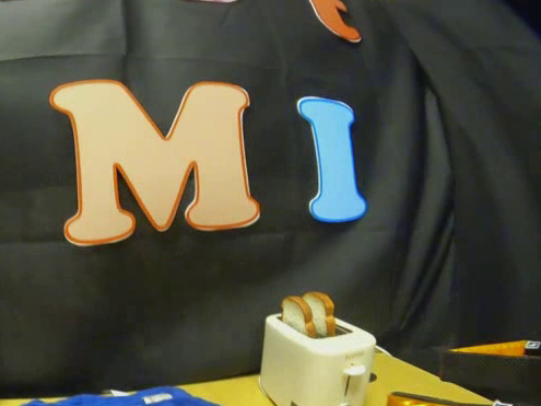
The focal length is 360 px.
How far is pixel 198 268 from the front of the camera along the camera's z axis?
1.939ft

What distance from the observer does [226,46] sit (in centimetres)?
67.1

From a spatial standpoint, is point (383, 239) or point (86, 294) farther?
point (383, 239)

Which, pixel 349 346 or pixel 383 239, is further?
pixel 383 239

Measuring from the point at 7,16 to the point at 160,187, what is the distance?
50.0 cm

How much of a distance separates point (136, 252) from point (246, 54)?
1.684 feet

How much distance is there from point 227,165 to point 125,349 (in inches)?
16.26

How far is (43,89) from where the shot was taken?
47.1 cm

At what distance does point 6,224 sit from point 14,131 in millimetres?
177

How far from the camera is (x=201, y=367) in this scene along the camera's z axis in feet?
1.945

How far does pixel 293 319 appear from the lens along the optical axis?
541 millimetres

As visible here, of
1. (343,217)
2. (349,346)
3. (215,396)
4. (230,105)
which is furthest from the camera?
(343,217)

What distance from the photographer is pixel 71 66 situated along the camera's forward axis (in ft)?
1.644

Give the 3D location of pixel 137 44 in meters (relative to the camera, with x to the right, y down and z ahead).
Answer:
(-0.204, -0.349, 0.572)

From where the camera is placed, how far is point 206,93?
620 millimetres

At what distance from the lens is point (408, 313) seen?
2.708ft

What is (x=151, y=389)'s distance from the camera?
0.497 metres

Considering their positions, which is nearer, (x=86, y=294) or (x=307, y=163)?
(x=86, y=294)

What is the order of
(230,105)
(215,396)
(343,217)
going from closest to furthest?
(215,396) < (230,105) < (343,217)

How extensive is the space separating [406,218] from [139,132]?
650 mm

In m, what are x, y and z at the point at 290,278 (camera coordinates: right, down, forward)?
(0.043, 0.164, 0.689)

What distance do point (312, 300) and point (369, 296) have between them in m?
0.269

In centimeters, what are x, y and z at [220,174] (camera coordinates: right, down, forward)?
(-8.6, -5.6, 61.6)
